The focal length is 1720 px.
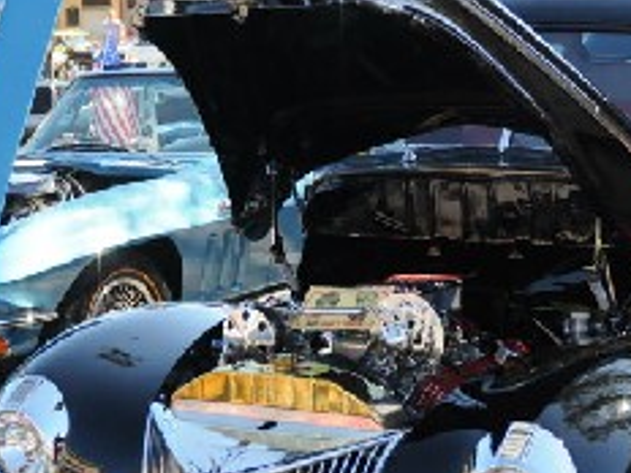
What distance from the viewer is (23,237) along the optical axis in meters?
7.43

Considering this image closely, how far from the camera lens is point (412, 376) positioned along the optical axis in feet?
14.1

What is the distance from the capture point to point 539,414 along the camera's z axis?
3.93 meters

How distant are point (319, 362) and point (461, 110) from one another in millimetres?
1034

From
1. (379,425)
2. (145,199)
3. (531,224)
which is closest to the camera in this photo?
(379,425)

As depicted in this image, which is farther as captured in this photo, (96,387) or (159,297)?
(159,297)

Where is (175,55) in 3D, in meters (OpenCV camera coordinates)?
(-0.40, -0.51, 4.92)

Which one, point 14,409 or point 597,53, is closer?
point 14,409

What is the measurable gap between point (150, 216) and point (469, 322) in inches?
137

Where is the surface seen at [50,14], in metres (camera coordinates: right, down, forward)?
(-1.14, -0.95, 7.45)

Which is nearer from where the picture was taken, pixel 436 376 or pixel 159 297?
pixel 436 376

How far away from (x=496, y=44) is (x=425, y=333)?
2.46ft

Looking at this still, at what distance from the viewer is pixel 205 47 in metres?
4.91

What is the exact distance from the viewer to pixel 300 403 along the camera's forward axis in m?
4.08

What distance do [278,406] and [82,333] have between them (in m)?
0.89

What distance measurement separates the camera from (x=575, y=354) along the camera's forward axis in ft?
14.1

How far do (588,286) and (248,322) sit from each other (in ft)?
3.34

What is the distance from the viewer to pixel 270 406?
4.11 metres

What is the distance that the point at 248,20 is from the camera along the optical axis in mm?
4773

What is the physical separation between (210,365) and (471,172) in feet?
3.75

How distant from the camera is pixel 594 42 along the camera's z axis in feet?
17.9

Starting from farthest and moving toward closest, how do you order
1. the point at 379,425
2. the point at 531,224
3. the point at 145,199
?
the point at 145,199 > the point at 531,224 > the point at 379,425

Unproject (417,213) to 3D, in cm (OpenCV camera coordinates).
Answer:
(31, -7, 531)
